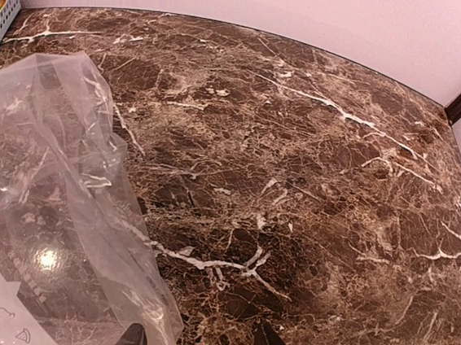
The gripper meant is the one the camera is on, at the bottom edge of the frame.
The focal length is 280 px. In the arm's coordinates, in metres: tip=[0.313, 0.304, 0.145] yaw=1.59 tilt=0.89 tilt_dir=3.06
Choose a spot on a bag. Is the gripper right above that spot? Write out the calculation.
Bag: pixel (53, 272)
Spot straight below the gripper: (182, 326)
Gap right in the picture ≈ -0.116 m
Gap up in the picture ≈ 0.038 m
Picture right, in the arm's axes = (cos(yaw), sin(yaw)) = (cos(1.59), sin(1.59)) = (-0.019, 1.000)
Picture up, in the arm's axes = (-sin(yaw), cos(yaw)) = (-1.000, -0.019)
Move = gap right × picture right + gap up × picture up = -0.116 × (-0.019, 1.000) + 0.038 × (-1.000, -0.019) = (-0.036, -0.117) m
Goal = tip + move = (0.313, 0.304) + (-0.036, -0.117) = (0.277, 0.187) m
Distance to move = √((-0.036)² + (-0.117)²) = 0.122 m
Lined up (within 0.02 m)? 0.122 ≥ 0.02, so no
